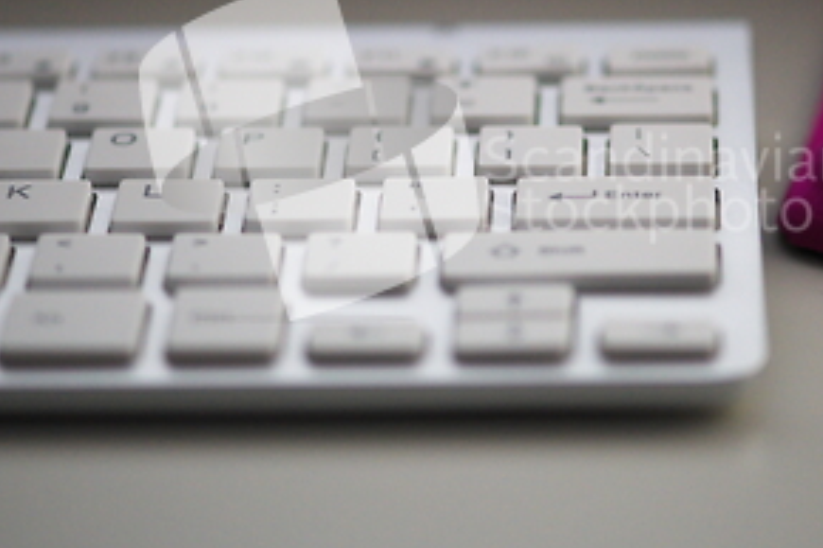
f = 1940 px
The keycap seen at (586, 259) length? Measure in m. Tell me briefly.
Tip to tip, the keycap seen at (586, 259) measures about 0.038 m.
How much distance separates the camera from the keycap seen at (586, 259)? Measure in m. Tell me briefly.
Looking through the camera, the keycap seen at (586, 259) is about 0.267 m away.
